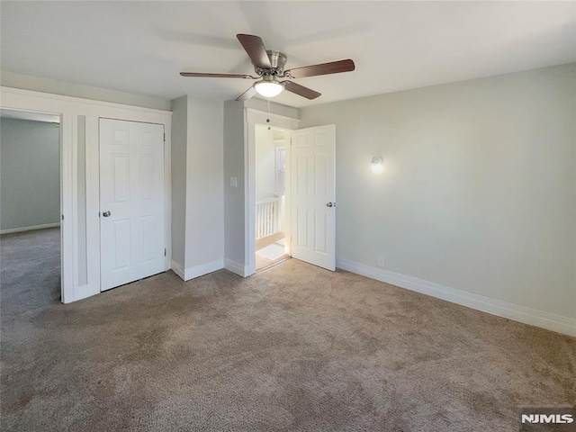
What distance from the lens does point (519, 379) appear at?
2057 mm

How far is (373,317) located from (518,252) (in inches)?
60.2

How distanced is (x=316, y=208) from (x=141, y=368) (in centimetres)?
290

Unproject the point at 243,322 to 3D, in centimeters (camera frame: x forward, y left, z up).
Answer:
(280, 43, -103)

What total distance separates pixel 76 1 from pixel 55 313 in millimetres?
2820

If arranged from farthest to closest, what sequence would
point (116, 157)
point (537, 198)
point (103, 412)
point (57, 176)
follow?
1. point (57, 176)
2. point (116, 157)
3. point (537, 198)
4. point (103, 412)

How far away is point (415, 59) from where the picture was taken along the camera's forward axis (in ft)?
8.00

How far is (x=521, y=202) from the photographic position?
2748mm

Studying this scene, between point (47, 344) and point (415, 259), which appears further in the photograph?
point (415, 259)

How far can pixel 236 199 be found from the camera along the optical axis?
398 centimetres

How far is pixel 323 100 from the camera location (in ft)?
12.9

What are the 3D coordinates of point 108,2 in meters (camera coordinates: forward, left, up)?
(1.61, 1.00, 1.19)

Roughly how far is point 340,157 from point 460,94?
156 cm

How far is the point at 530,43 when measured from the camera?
211 centimetres

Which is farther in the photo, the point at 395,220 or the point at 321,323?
the point at 395,220

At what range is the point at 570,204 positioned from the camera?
2531 mm

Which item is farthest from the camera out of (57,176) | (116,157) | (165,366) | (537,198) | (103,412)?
(57,176)

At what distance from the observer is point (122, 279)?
365 cm

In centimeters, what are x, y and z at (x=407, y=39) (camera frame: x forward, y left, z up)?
(205, -85, 126)

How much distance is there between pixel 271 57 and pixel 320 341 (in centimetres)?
236

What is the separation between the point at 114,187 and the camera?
3.49 metres

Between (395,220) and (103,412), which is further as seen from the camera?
(395,220)

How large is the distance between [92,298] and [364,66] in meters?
3.76
